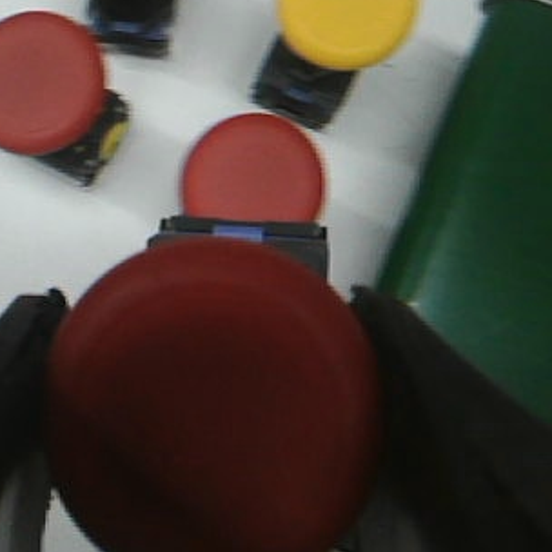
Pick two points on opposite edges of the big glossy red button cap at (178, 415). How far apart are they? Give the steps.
Real size ≈ 3.7 cm
Opposite edges: (48, 415), (378, 415)
Size in pixels = 378 − 48 = 330 px
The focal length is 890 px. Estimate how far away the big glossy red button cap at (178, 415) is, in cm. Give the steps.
Depth = focal length × real size ÷ size in pixels = 890 × 3.7 ÷ 330 = 10.0 cm
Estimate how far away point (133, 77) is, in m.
0.31
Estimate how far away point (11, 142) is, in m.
0.23
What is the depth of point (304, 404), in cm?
9.9
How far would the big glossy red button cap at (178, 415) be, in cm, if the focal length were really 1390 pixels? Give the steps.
Depth = focal length × real size ÷ size in pixels = 1390 × 3.7 ÷ 330 = 15.6 cm
